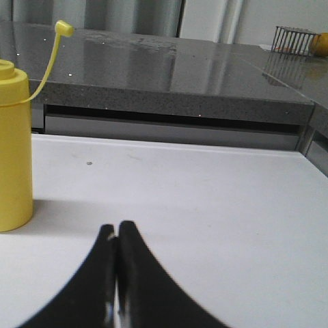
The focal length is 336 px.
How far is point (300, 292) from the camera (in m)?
0.329
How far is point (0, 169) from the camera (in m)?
0.338
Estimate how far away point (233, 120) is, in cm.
61.1
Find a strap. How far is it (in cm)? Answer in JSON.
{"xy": [63, 28], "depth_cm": 26.1}
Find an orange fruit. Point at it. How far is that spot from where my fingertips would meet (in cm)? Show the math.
Where the fingertips would meet: at (126, 248), depth ≈ 11.7 cm
Orange fruit: at (324, 44), depth ≈ 98.8 cm
Forward = object depth − fingertip depth = 98.8 − 11.7 = 87.1 cm
Right of the fingertips ≈ 59.9 cm
Down from the fingertips ≈ -35.6 cm
Distance = √(forward² + right² + down²) = √(87.1² + 59.9² + (-35.6)²) = 111.5 cm
